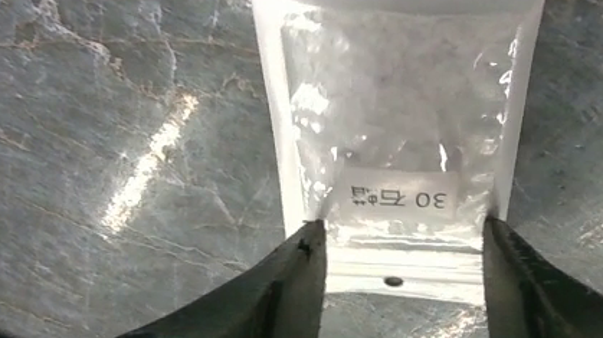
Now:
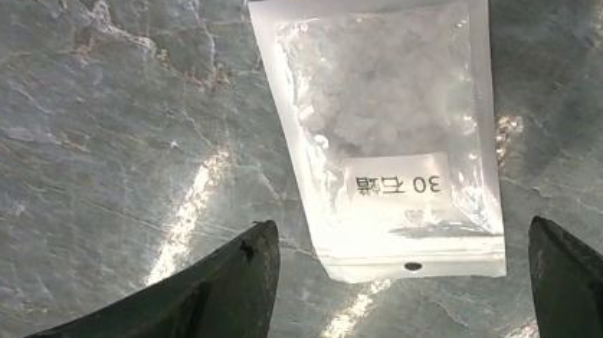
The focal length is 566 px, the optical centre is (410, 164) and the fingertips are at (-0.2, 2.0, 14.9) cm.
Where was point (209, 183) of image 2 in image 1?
[159, 198]
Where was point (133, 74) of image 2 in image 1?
[81, 78]
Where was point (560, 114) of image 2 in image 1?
[544, 181]
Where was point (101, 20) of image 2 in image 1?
[48, 18]
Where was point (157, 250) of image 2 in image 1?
[98, 255]
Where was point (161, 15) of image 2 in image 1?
[118, 22]
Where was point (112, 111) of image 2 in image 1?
[56, 113]
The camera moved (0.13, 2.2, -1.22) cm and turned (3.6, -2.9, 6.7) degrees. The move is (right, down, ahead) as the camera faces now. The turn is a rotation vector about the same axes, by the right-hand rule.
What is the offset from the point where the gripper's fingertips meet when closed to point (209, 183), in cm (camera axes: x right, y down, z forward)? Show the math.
Match in image 1: (159, 198)
Lens distortion: small
With the camera's turn undone = (159, 198) rotated by (-3.6, 2.9, -6.7) degrees = (198, 260)
Parallax in y = 260 - 183 = 77 px
Pixels from centre = 260 - 164 = 96 px
Depth = (focal length * move down - pixels from centre * move ahead) / parallax = (566 * 2.2 - 96 * (-1.22)) / 77 = (1245.2 - (-117.12)) / 77 = 1362.32 / 77 = 17.7 cm
Right of the camera = (x - centre x) * depth / focal length = (209 - 410) * 17.7 / 566 = -6.3 cm
Down from the camera = (y - centre y) * depth / focal length = (183 - 164) * 17.7 / 566 = 0.6 cm
From the fingertips = (right, down, depth) - fingertips = (-6.3, 0.6, 17.7) - (-0.2, 2.0, 14.9) = (-6.1, -1.4, 2.8) cm
Between the fingers? no
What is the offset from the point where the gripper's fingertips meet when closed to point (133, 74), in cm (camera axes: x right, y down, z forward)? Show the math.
Match in image 1: (81, 78)
Lens distortion: small
With the camera's turn undone = (81, 78) rotated by (-3.6, 2.9, -6.7) degrees = (114, 152)
Parallax in y = 152 - 74 = 78 px
Pixels from centre = 152 - 164 = -12 px
Depth = (focal length * move down - pixels from centre * move ahead) / parallax = (566 * 2.2 - (-12) * (-1.22)) / 78 = (1245.2 - 14.64) / 78 = 1230.56 / 78 = 15.8 cm
Right of the camera = (x - centre x) * depth / focal length = (133 - 410) * 15.8 / 566 = -7.7 cm
Down from the camera = (y - centre y) * depth / focal length = (74 - 164) * 15.8 / 566 = -2.5 cm
From the fingertips = (right, down, depth) - fingertips = (-7.7, -2.5, 15.8) - (-0.2, 2.0, 14.9) = (-7.5, -4.5, 0.9) cm
Between the fingers? no
